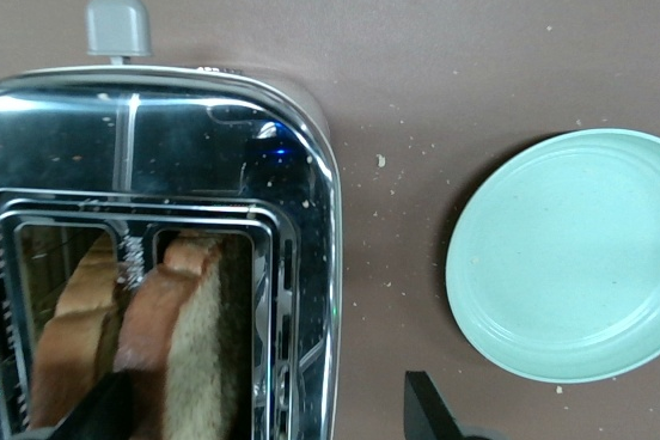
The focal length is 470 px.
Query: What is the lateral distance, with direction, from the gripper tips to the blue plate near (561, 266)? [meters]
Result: right 0.214
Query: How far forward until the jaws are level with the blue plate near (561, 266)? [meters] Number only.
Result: 0.193
